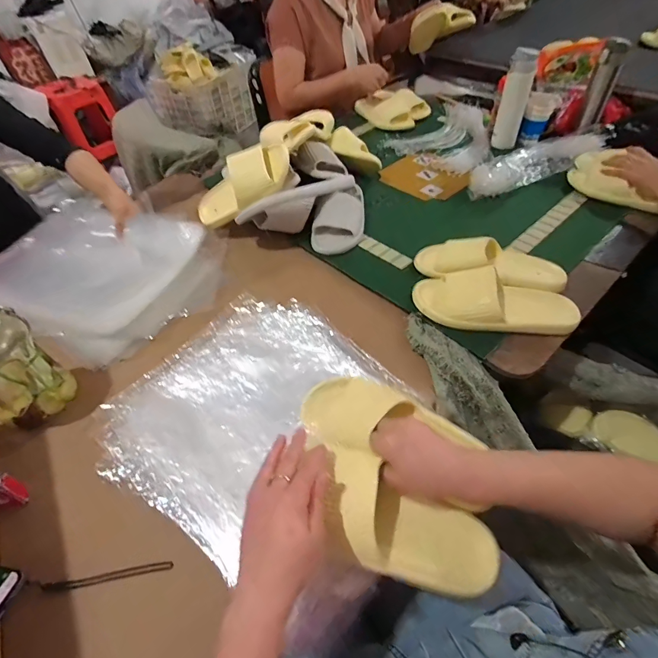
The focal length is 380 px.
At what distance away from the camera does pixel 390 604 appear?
48.0 centimetres

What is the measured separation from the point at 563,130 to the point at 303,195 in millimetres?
881

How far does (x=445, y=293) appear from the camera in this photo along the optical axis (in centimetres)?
67.1

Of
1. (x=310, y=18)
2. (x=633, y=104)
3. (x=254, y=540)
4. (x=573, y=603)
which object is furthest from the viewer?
(x=310, y=18)

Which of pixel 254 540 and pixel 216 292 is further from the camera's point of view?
pixel 216 292

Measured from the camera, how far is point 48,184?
7.114ft

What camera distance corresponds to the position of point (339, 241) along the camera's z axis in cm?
81.1

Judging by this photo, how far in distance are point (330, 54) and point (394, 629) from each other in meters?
1.498

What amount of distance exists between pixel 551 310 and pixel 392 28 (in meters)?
1.871

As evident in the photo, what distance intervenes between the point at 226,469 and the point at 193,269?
1.242ft

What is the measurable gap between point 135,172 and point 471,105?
1.094m

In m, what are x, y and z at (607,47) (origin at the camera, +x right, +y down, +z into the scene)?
(0.712, -0.718, 0.976)

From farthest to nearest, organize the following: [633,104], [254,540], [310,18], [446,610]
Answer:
[310,18] > [633,104] > [446,610] > [254,540]

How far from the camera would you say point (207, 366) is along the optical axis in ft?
2.007

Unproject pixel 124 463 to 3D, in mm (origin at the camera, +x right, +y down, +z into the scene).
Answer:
(-272, 179, 509)

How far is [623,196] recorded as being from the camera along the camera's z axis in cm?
84.3

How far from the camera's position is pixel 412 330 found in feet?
2.114

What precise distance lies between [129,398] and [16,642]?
0.285 metres

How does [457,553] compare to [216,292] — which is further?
[216,292]

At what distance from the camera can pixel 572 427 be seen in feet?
2.508

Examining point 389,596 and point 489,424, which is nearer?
point 389,596

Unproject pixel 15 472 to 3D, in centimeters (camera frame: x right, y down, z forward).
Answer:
(-43.6, 19.9, 53.1)

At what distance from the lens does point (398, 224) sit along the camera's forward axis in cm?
89.9
